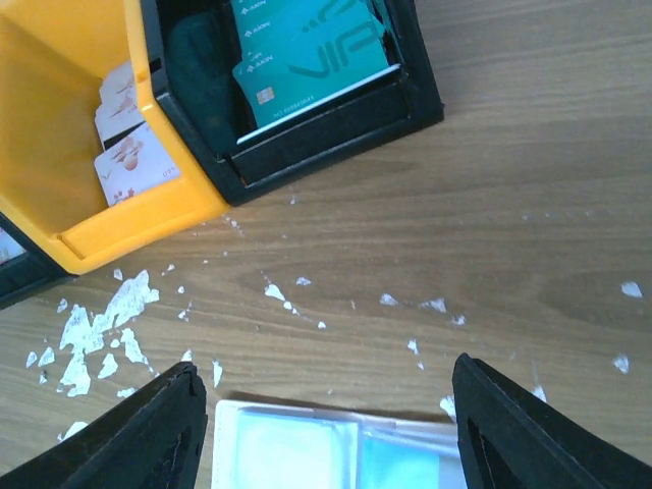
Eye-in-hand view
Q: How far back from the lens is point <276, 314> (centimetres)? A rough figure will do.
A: 23 centimetres
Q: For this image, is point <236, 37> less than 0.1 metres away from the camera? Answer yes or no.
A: No
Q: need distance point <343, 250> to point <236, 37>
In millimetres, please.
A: 162 millimetres
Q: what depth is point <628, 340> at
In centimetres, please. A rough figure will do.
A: 16 centimetres
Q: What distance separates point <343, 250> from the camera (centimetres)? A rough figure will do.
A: 22 centimetres
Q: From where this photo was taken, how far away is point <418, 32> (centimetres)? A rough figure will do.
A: 17 centimetres
